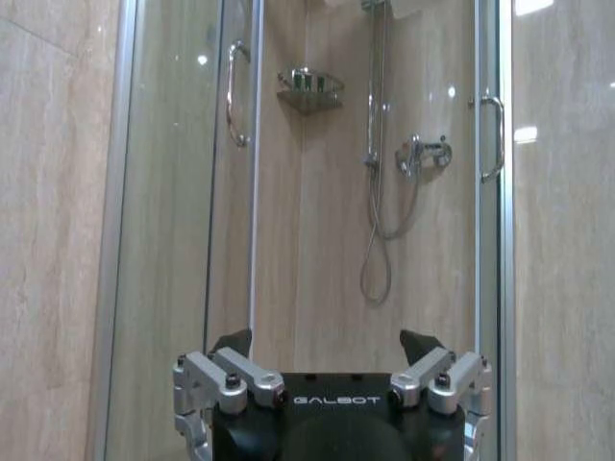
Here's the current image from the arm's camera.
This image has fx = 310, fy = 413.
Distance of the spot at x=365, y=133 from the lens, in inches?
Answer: About 51.9 inches from the camera.
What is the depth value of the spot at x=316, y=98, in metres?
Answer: About 1.407 metres from the camera.
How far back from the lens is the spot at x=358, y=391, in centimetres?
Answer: Around 13.1 centimetres.
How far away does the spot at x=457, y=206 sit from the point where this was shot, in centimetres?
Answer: Roughly 110.1 centimetres from the viewpoint.
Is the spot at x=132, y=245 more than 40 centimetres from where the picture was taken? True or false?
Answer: True.
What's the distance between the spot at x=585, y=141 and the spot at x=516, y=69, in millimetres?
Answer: My estimate is 263 millimetres.
